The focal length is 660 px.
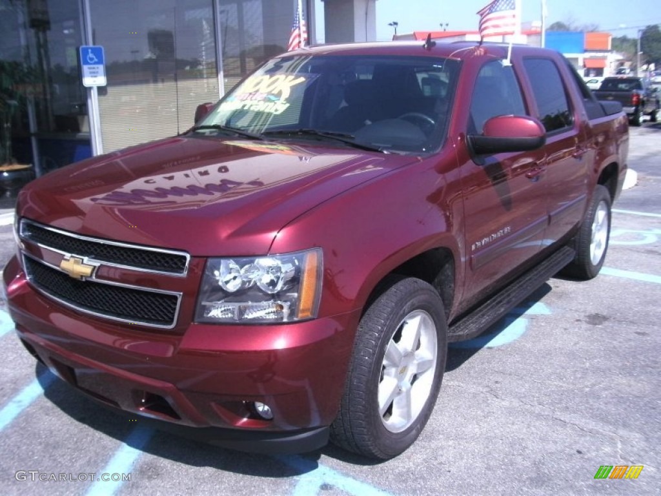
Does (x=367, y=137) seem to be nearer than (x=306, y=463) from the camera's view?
No

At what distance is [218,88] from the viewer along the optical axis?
11891 mm

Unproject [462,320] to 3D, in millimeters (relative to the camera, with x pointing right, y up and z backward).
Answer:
(744, -405, -3729)

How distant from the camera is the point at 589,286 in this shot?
18.5 feet

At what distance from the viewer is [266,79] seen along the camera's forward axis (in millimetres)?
4305

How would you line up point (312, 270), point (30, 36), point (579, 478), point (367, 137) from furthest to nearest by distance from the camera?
1. point (30, 36)
2. point (367, 137)
3. point (579, 478)
4. point (312, 270)

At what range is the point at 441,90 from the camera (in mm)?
3633

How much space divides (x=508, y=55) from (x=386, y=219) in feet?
6.28

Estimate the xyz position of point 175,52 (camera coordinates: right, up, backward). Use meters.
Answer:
(-2.59, 3.26, -11.06)

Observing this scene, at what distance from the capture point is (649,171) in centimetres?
1294

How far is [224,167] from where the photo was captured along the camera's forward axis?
3.11 meters

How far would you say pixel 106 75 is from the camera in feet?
33.4

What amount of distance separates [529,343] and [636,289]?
1731 millimetres

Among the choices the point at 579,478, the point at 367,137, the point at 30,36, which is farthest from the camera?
the point at 30,36

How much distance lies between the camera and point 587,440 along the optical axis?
10.5 feet

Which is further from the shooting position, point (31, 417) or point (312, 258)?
point (31, 417)

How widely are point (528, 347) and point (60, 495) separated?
2.90 meters

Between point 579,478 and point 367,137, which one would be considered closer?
point 579,478

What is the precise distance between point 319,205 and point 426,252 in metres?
0.78

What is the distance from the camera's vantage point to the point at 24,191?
3.16 m

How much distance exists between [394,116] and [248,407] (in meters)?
1.86

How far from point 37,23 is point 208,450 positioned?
924 cm

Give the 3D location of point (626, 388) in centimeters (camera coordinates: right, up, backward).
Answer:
(168, -80, -375)
